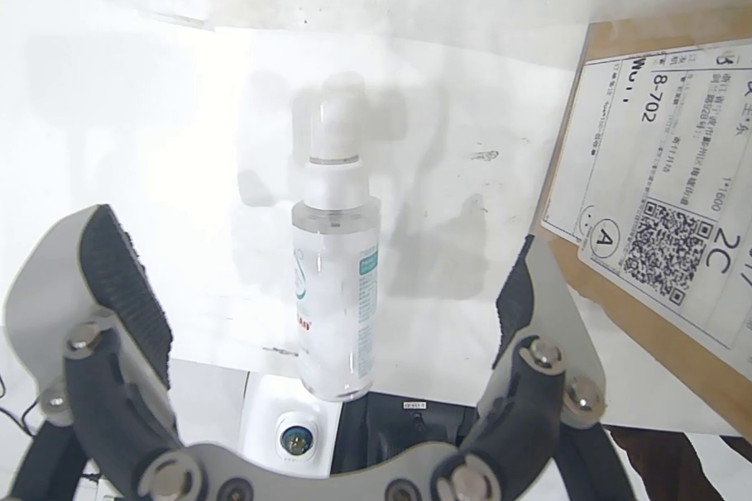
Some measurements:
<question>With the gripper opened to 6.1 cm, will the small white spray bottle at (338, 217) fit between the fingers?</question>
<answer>yes</answer>
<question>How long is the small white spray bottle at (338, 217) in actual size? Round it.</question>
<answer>approximately 15 cm</answer>
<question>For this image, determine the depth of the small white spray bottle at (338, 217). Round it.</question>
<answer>approximately 17 cm</answer>
